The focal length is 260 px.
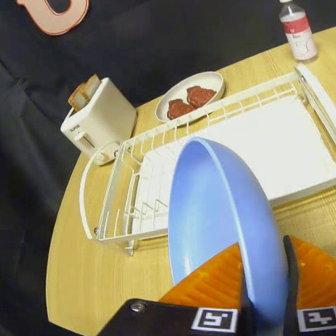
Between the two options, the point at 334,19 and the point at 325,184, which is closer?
the point at 325,184

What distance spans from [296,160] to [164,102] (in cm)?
43.4

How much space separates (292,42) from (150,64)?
1.575 ft

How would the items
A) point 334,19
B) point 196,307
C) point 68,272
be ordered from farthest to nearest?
point 334,19 → point 68,272 → point 196,307

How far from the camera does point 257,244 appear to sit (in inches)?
3.99

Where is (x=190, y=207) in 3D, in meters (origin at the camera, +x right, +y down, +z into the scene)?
(0.021, 0.044, 0.261)

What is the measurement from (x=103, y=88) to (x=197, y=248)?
52.9cm

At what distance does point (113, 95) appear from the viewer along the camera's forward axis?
66.6 centimetres

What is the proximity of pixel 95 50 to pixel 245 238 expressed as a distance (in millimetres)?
882

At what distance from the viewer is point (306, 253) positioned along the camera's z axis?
10.9 centimetres

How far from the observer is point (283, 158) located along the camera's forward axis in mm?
365

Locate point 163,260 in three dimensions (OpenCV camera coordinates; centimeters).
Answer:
(-1.7, 15.9, 38.2)

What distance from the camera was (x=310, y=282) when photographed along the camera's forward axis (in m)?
0.086

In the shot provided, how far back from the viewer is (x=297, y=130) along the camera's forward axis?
0.381m

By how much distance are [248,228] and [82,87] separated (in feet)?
2.062

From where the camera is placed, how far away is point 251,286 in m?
0.091

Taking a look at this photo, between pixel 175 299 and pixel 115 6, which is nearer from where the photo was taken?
pixel 175 299

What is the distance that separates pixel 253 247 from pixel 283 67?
0.586 meters

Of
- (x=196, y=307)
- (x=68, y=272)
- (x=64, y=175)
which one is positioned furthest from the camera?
(x=64, y=175)

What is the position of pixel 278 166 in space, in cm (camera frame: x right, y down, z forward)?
(16.0, 0.0, 36.4)

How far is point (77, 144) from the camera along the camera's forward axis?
65.4cm

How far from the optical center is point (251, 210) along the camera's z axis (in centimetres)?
11.3

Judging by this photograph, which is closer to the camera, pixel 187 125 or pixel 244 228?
pixel 244 228
